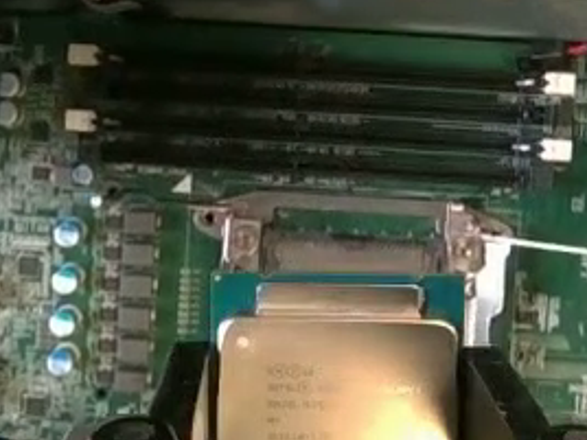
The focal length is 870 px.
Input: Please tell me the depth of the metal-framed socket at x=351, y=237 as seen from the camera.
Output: The camera is 28.7 centimetres from the metal-framed socket at x=351, y=237.
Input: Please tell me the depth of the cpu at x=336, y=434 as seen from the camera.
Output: The camera is 14.3 centimetres from the cpu at x=336, y=434.
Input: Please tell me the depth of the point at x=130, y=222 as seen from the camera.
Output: The camera is 28.3 centimetres from the point at x=130, y=222.
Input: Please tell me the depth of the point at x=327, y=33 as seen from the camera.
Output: The camera is 28.4 centimetres from the point at x=327, y=33.
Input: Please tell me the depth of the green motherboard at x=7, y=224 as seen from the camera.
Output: The camera is 29.0 centimetres from the green motherboard at x=7, y=224.
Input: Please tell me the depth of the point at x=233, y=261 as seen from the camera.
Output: The camera is 28.5 centimetres from the point at x=233, y=261.
